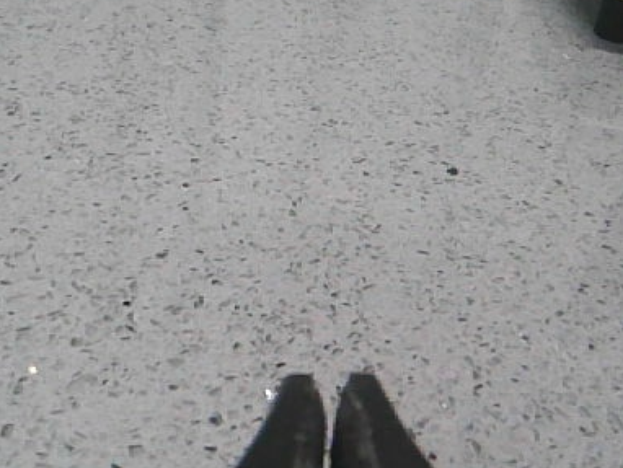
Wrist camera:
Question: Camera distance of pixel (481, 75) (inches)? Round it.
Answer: Approximately 13 inches.

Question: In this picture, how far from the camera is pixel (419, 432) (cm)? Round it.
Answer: About 17 centimetres from the camera.

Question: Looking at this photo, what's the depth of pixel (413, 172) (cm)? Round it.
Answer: Close to 26 centimetres.

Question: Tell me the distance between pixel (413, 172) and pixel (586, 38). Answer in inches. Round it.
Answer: Just about 6 inches.

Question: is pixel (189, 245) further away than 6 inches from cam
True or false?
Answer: True.

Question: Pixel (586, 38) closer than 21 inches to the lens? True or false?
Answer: True.

